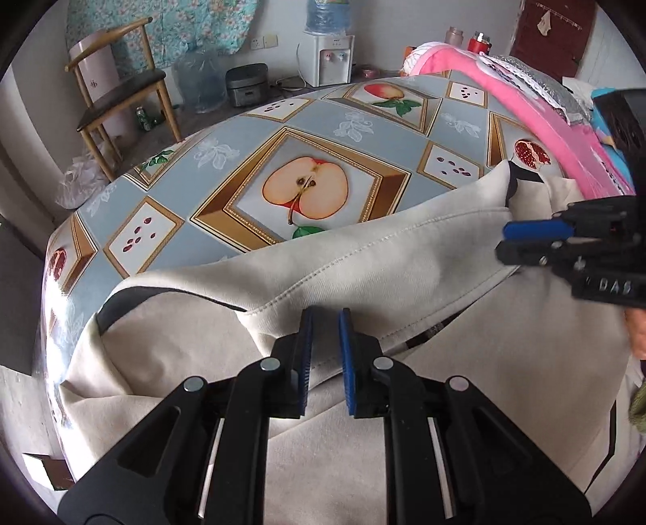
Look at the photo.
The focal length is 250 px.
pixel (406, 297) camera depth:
12.2 cm.
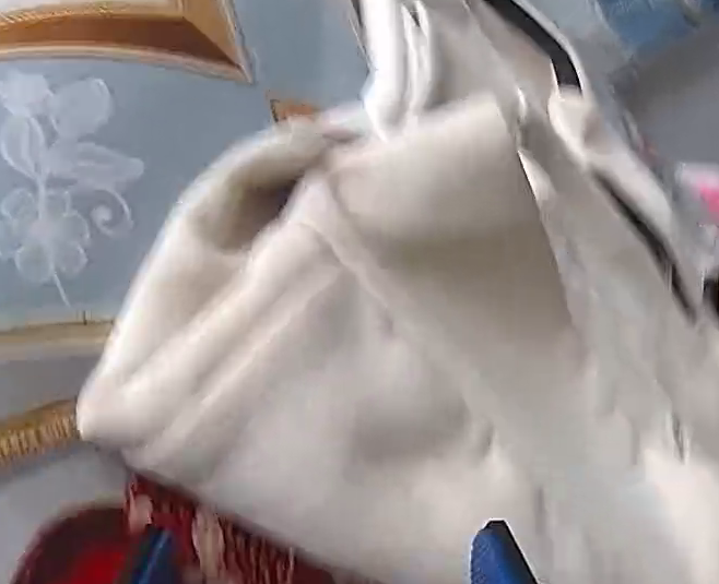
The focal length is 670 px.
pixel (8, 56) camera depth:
13.4 cm.
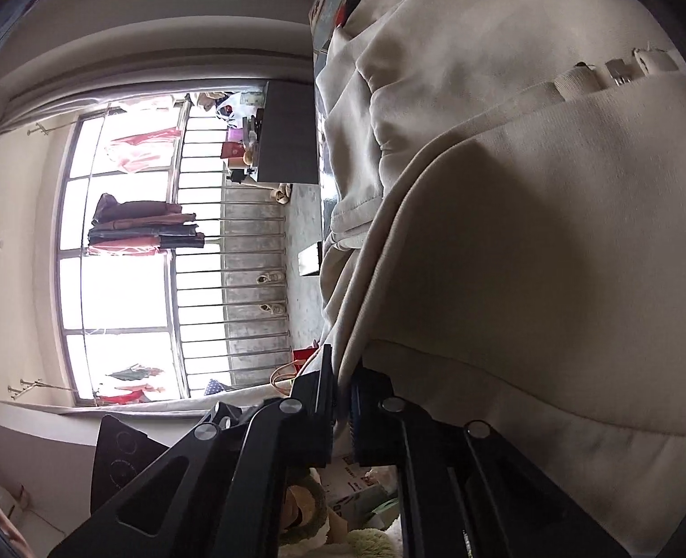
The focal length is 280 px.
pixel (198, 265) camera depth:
222.4 cm.
